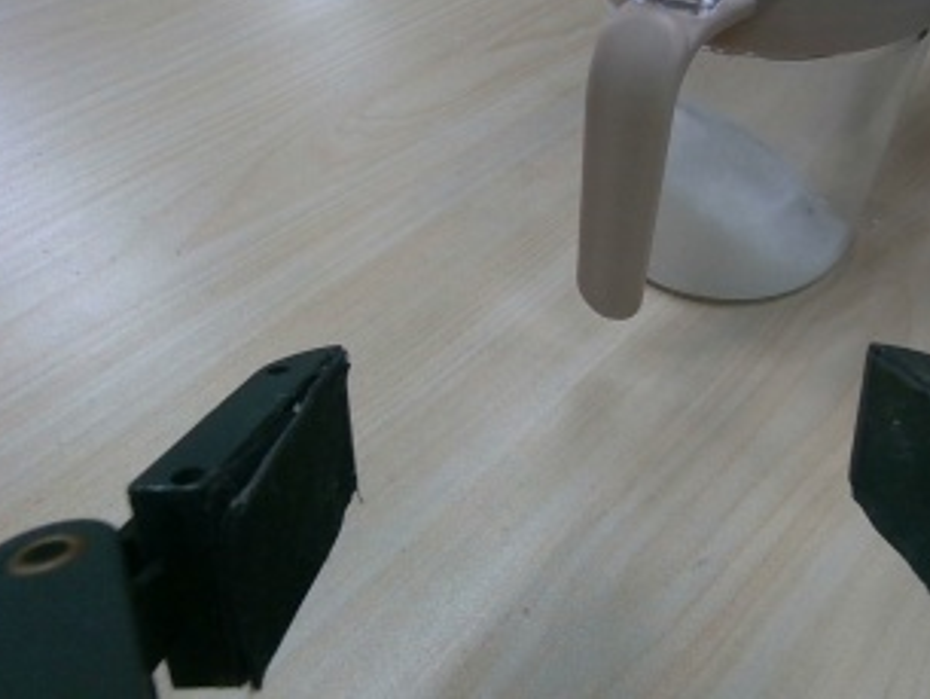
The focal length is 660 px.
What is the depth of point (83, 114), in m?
0.27
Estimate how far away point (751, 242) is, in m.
0.17
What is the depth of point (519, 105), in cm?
27.0
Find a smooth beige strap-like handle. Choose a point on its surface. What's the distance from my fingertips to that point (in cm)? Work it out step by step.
Where the fingertips would meet: pixel (611, 370), depth ≈ 11.2 cm
Smooth beige strap-like handle: pixel (654, 35), depth ≈ 11.8 cm
Ahead = object depth - fingertip depth = 11.8 - 11.2 = 0.6 cm
Right of the fingertips ≈ 0.8 cm
Down from the fingertips ≈ -6.0 cm
Total distance = √(ahead² + right² + down²) = √(0.6² + 0.8² + (-6.0)²) = 6.1 cm
